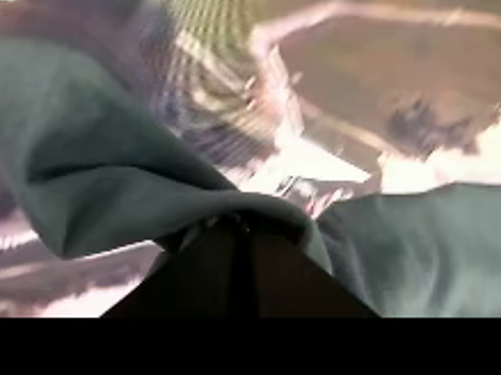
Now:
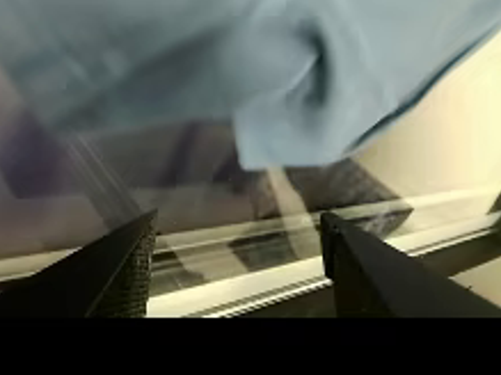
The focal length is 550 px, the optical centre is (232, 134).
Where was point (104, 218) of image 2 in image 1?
out of view
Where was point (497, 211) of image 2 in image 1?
out of view
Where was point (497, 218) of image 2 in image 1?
out of view
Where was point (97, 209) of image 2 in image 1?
out of view
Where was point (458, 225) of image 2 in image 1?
out of view
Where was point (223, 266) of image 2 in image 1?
out of view
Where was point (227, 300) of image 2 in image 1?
out of view
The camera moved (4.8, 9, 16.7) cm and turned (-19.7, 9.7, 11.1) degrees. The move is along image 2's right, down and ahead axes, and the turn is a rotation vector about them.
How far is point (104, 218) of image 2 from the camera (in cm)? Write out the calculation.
Same point in image 1: out of view, so can't triangulate
Estimated depth ≈ 26.9 cm
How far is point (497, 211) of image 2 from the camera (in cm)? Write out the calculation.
Same point in image 1: out of view, so can't triangulate
Estimated depth ≈ 65.2 cm
